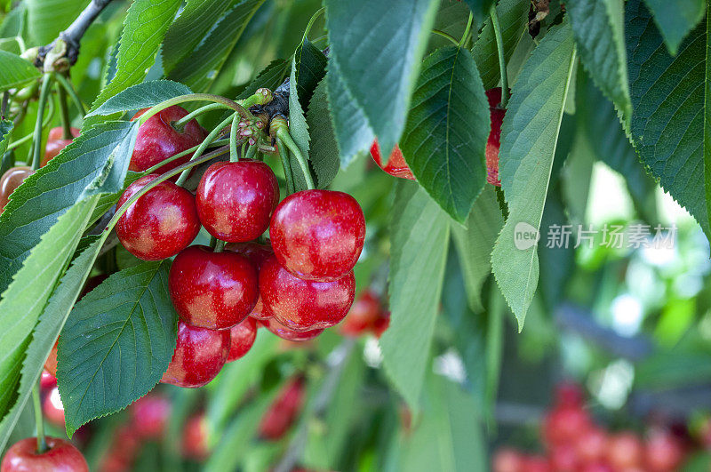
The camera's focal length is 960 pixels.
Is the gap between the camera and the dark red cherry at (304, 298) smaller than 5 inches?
No
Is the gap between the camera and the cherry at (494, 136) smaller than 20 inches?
Yes
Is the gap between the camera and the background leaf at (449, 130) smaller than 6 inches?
No
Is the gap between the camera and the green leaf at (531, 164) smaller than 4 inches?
No
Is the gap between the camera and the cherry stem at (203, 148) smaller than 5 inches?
No
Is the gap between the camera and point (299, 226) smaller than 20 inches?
Yes
